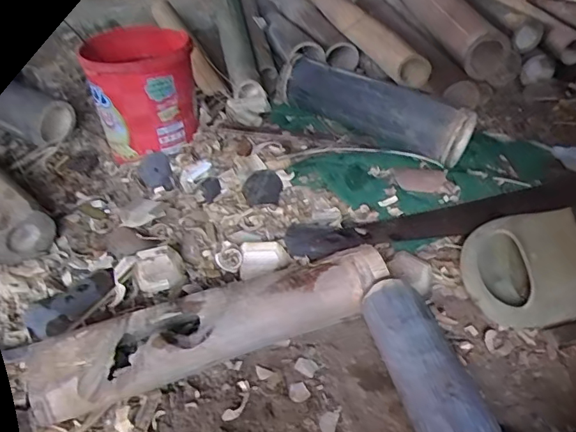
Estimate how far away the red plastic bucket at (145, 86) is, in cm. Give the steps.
Endpoints: (129, 26), (129, 161)
Actual size ≈ 18.6 cm
Size in pixels = 161 − 26 = 135 px
Focal length ≈ 510 px
Depth = focal length × actual size / size in pixels = 510 × 18.6 / 135 = 70.3 cm
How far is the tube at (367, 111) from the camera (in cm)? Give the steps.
Endpoints: (282, 72), (469, 142)
Actual size ≈ 28.2 cm
Size in pixels = √((469 − 282)² + (142 − 72)²) = 200 px
Depth = focal length × actual size / size in pixels = 510 × 28.2 / 200 = 71.9 cm
